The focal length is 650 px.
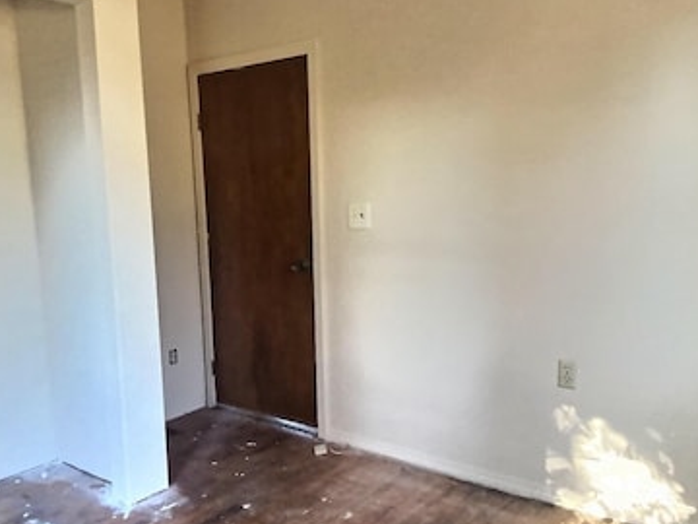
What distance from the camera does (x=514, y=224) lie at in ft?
8.86

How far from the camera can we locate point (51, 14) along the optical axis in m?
2.71

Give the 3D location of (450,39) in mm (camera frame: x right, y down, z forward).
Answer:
(424, -934, 2798)

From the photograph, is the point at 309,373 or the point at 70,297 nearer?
the point at 70,297

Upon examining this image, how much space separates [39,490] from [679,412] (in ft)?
8.85

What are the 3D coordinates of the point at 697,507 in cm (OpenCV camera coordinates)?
(127, 90, 239)

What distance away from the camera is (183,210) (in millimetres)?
3752

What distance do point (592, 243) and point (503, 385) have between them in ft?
2.33

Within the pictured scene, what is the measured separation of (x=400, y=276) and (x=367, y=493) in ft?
3.27

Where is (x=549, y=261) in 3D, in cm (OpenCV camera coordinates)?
(80, 0, 263)

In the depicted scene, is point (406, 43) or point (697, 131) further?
point (406, 43)

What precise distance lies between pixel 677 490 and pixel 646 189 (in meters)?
1.12

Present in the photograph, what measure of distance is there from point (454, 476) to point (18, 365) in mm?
2114

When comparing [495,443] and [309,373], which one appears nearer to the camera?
[495,443]

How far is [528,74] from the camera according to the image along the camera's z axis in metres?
2.62

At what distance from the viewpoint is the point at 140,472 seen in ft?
9.01

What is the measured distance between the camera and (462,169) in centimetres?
282

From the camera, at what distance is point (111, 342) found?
2685 mm

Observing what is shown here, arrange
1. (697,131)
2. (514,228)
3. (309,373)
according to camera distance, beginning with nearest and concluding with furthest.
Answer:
(697,131) → (514,228) → (309,373)

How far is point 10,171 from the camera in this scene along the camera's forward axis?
294 centimetres

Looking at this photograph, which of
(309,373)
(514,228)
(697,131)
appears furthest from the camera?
(309,373)

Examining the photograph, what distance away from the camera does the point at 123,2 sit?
2.60 m

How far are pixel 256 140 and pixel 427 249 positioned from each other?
1.18 metres
